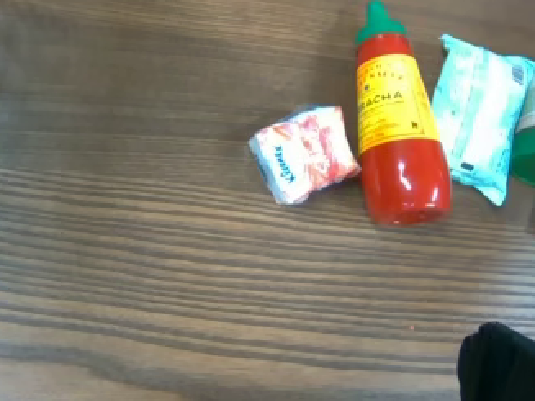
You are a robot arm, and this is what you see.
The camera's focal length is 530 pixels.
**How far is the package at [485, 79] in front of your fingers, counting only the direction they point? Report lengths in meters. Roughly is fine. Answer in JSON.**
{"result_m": 0.34}

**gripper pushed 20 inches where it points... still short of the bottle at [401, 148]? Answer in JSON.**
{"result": false}

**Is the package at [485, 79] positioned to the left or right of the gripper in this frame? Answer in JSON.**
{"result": "right"}

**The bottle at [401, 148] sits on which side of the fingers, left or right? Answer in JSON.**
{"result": "right"}

